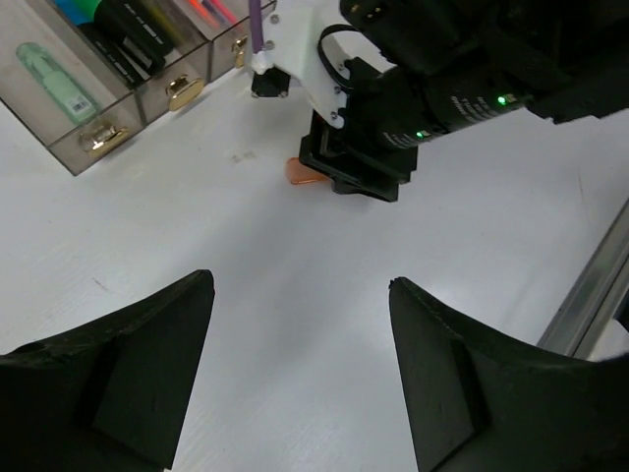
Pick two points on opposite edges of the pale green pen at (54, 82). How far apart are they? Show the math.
Actual span ≈ 2.4 cm
Endpoints: (45, 90), (66, 72)
Span in pixels = sqrt((66 - 45)^2 + (90 - 72)^2) = 28 px
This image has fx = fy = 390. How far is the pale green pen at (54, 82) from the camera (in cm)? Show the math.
Distance = focal length * actual span / span in pixels = 390 * 2.4 / 28 = 33.4 cm
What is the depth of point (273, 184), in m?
0.394
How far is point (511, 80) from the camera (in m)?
0.197
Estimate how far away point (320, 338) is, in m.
0.380
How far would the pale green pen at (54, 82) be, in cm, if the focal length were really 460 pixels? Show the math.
Distance = focal length * actual span / span in pixels = 460 * 2.4 / 28 = 39.4 cm
